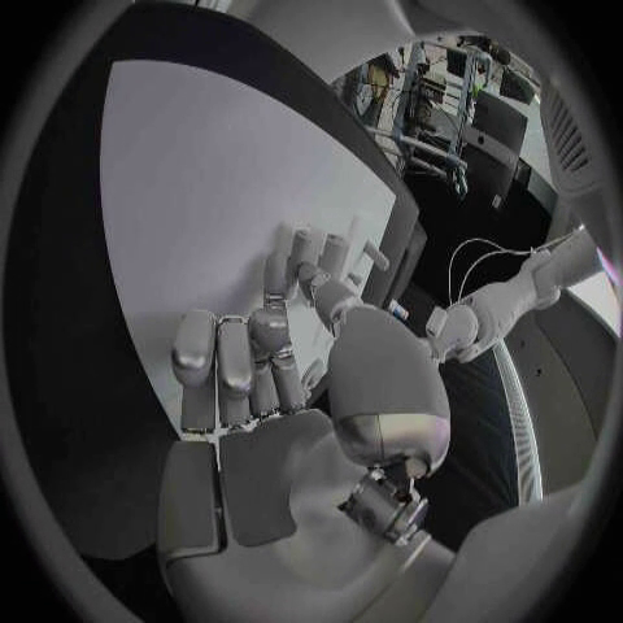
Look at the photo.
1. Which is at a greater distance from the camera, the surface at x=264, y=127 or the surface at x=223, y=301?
It's the surface at x=223, y=301.
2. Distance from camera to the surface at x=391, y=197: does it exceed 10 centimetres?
yes
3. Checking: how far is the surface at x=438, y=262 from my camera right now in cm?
Approximately 223.5 centimetres.
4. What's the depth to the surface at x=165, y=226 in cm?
The camera is 6.8 centimetres from the surface at x=165, y=226.
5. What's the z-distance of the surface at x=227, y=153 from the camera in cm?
Close to 7.5 centimetres.
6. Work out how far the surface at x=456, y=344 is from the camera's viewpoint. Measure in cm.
Looks like 28.7 centimetres.
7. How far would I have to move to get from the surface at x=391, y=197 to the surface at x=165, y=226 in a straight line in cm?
It comes to 32.6 centimetres.
